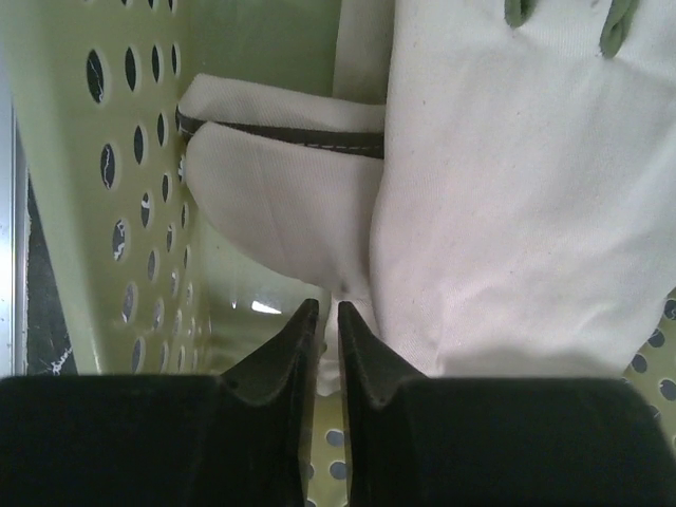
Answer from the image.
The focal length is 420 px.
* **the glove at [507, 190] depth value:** 0.13 m
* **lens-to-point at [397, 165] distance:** 0.11 m
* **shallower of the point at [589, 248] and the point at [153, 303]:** the point at [153, 303]
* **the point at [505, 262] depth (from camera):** 0.15 m
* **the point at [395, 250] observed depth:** 0.12 m
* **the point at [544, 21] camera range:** 0.11 m
